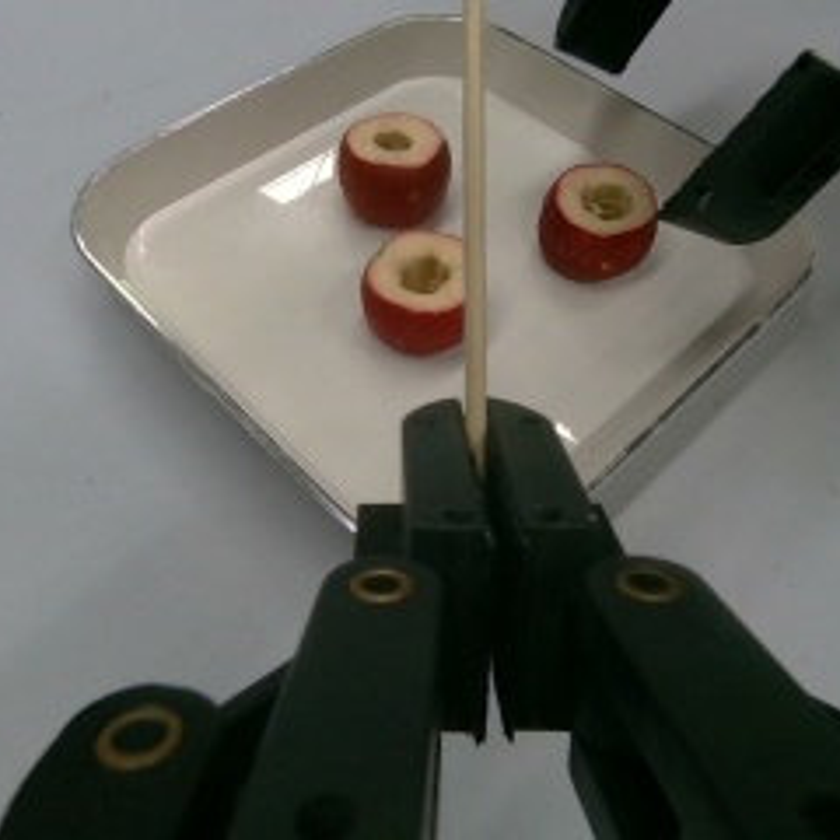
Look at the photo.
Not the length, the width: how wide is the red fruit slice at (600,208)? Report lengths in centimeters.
2.8
